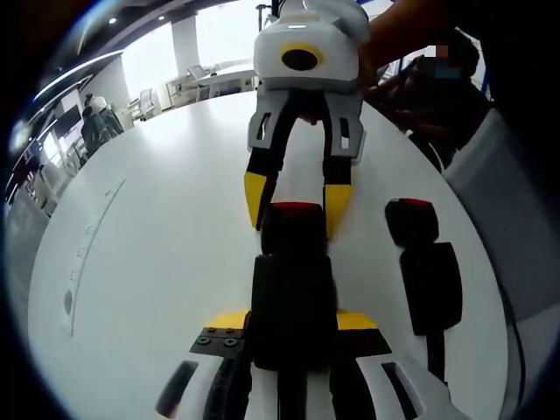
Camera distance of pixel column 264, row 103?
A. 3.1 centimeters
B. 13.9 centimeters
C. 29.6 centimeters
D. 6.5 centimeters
B. 13.9 centimeters
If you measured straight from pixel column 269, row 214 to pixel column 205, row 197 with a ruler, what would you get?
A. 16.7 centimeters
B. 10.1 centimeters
B. 10.1 centimeters
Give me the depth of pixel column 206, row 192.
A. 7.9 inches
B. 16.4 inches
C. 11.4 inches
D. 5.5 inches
A. 7.9 inches
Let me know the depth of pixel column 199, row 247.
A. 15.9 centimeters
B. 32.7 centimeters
A. 15.9 centimeters
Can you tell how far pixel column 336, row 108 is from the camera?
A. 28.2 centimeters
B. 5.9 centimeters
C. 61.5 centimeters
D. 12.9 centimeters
D. 12.9 centimeters
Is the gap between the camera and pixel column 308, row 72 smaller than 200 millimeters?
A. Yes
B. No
A. Yes
